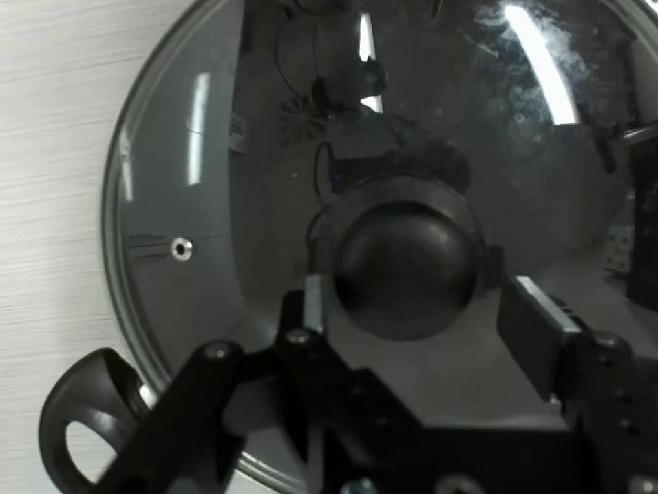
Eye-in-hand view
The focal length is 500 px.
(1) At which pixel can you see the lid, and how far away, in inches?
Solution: (567, 199), 8.3 in
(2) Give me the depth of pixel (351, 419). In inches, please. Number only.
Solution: 3.5
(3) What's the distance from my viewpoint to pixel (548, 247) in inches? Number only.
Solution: 8.4
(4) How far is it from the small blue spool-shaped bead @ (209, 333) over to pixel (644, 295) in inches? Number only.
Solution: no small blue spool-shaped bead in view
